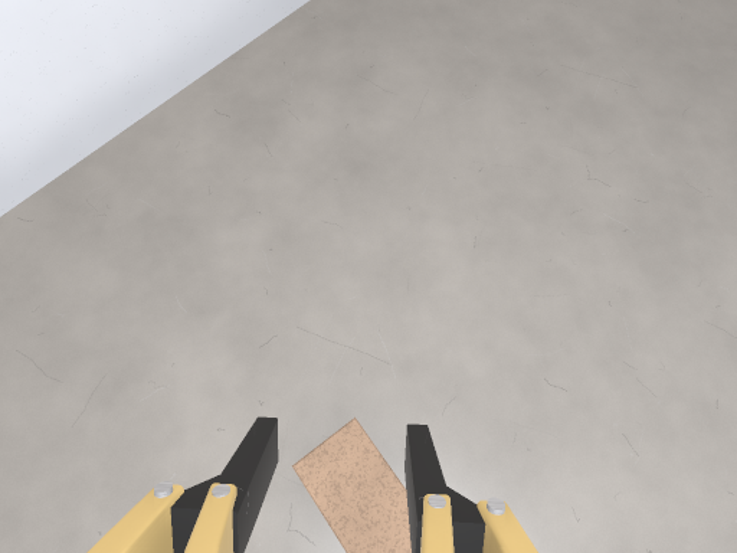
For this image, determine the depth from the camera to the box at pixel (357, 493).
0.223 metres
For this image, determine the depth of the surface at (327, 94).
0.361 metres
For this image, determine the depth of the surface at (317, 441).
0.261 metres
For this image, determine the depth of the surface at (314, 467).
0.227 metres
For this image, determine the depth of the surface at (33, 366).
0.273 metres
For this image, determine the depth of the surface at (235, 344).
0.281 metres
